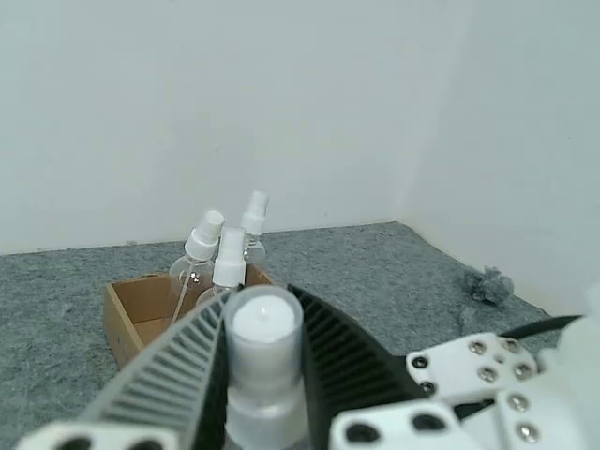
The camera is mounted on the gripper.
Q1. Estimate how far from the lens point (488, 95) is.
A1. ~737 millimetres.

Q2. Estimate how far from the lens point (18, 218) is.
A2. ~531 millimetres.

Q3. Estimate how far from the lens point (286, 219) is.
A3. ~767 millimetres.

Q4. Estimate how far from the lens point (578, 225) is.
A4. ~647 millimetres.

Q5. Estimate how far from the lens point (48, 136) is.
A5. ~501 millimetres.

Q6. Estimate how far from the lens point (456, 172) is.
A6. ~806 millimetres.

